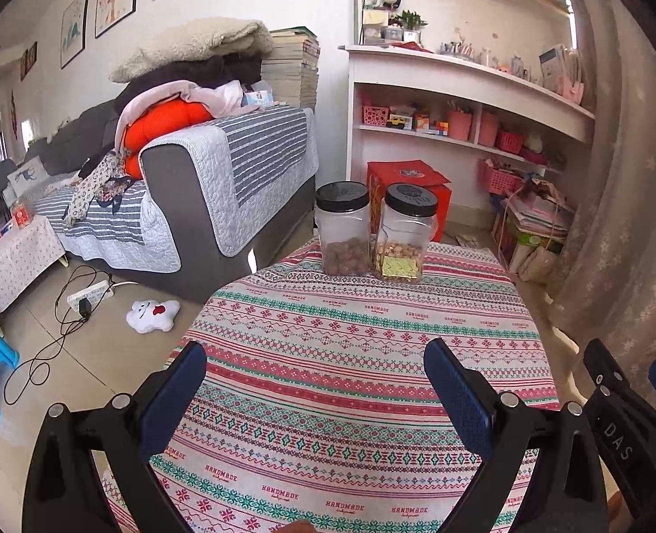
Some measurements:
How far does the grey sofa at (180,189) lie from the point of view of this shot? Answer in a sentence.
=> It's roughly 535 millimetres from the lens.
Tell me the distance from the viewpoint to the table at (356,374). Tell me briefly.
=> Somewhere near 367 millimetres.
Tell me the distance from the viewpoint to point (192,198). Tell me briefly.
=> Roughly 542 millimetres.
Which is further off, point (129,388) or point (370,484)? Answer in a sentence.
=> My answer is point (129,388).
in the picture how much farther away point (401,331) is than point (431,368)
Tell me briefly.
=> About 329 millimetres.
If you stretched a string from the table at (356,374) straight to the grey sofa at (180,189), how long would it be? Tell me briefly.
=> About 529 millimetres.
